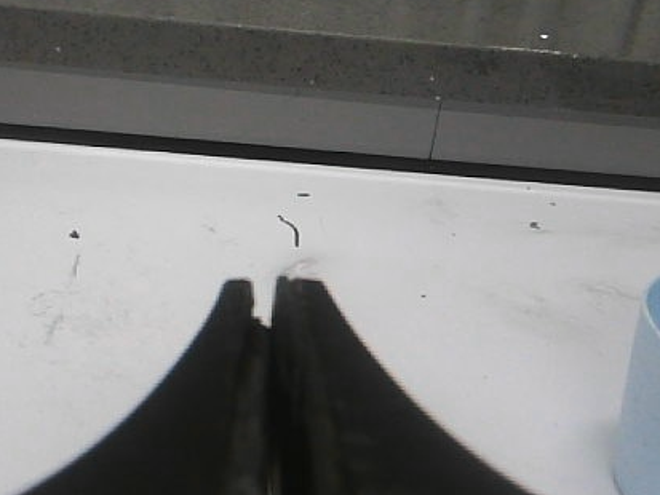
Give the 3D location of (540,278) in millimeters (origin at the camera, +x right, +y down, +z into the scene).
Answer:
(119, 17, 461)

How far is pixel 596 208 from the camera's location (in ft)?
1.770

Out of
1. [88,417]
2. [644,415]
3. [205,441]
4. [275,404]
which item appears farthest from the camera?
[88,417]

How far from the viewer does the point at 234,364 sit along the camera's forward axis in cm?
9.7

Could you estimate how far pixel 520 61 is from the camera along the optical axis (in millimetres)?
511

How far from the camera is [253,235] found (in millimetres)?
466

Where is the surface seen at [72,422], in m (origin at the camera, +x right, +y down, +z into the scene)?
(-0.107, 0.072, 0.331)

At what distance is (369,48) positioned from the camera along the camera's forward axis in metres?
0.505

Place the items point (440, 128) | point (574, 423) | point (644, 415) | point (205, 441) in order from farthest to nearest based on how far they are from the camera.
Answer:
point (440, 128) → point (574, 423) → point (644, 415) → point (205, 441)

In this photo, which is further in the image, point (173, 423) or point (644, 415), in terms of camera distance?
point (644, 415)

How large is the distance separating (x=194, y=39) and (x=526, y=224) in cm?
24.6

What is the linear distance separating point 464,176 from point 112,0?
0.276m

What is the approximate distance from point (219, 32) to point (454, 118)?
0.561 ft

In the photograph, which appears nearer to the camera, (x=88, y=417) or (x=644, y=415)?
(x=644, y=415)

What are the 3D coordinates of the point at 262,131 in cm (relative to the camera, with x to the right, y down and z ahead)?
(-4.7, -8.1, 54.4)

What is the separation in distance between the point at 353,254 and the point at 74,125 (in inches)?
8.98

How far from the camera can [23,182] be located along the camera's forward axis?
48.6 cm

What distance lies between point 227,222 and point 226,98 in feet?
0.336

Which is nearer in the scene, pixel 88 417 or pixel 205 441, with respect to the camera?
pixel 205 441

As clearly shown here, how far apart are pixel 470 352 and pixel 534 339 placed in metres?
0.038

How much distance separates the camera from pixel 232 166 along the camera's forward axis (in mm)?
533

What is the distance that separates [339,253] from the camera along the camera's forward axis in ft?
1.511

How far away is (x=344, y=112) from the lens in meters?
0.536
